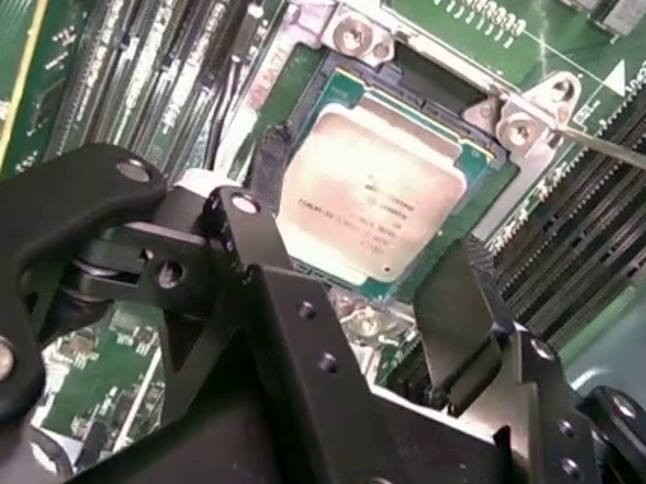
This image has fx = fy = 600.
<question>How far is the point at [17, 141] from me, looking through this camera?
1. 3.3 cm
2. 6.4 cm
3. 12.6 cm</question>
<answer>3</answer>
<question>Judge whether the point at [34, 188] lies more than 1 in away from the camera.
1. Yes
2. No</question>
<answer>1</answer>
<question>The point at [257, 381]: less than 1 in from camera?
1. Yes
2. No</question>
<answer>2</answer>
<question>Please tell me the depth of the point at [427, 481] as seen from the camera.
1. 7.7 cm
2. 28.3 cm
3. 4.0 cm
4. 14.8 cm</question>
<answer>1</answer>
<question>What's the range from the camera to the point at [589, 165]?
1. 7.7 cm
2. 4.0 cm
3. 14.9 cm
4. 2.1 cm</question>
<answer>3</answer>
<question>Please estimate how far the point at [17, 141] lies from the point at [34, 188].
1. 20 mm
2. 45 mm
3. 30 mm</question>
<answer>2</answer>
